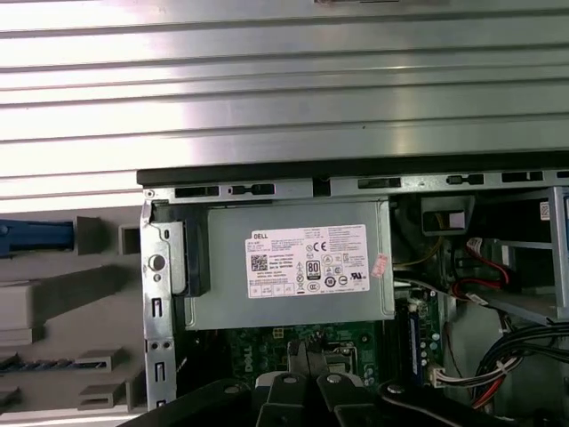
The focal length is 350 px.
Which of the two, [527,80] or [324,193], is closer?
[324,193]

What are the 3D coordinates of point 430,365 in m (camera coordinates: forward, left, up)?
(0.351, -0.147, -0.148)

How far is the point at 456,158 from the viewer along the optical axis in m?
0.22

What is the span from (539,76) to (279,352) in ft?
1.37

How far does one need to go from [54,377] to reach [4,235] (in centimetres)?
19.3

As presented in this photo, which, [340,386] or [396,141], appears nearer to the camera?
[340,386]

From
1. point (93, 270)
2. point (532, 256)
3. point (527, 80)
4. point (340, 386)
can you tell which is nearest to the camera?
point (340, 386)

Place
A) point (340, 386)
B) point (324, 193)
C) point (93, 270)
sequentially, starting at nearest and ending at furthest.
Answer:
point (340, 386)
point (324, 193)
point (93, 270)

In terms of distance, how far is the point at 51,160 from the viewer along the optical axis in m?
0.38

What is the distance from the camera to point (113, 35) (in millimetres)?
381

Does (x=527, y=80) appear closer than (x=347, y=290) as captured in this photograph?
No

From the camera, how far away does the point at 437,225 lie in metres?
0.23

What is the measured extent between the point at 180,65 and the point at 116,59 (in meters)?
0.07

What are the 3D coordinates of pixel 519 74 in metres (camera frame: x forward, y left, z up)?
(0.392, -0.265, 0.161)

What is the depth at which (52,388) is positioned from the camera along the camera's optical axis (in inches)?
14.20

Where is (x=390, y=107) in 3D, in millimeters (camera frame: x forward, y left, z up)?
(388, -118, 122)

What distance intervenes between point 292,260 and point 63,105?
0.33 m

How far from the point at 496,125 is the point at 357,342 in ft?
0.93

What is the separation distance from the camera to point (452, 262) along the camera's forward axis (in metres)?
0.37

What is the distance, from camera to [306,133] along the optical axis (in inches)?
15.16

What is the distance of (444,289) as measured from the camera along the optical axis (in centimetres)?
36.0

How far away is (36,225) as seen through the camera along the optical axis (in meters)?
0.29

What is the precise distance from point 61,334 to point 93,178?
0.17m
